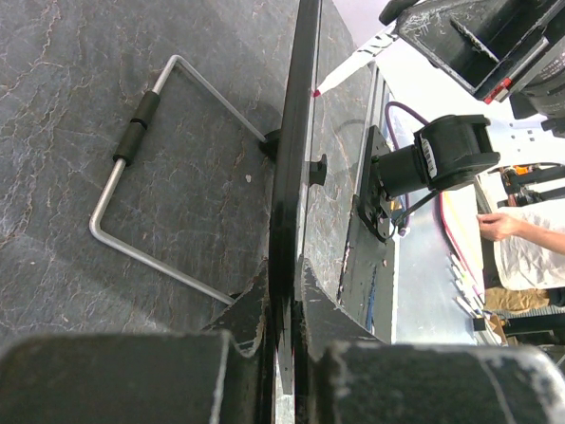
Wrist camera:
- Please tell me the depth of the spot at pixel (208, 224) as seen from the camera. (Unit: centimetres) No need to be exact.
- 26cm
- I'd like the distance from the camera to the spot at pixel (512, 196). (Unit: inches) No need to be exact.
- 54in
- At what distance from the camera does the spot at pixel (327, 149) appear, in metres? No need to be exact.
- 0.44m
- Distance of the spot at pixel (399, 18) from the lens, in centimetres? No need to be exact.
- 21cm
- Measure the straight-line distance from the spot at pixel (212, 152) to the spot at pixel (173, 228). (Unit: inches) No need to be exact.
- 3in
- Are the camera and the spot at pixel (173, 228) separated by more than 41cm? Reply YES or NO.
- NO
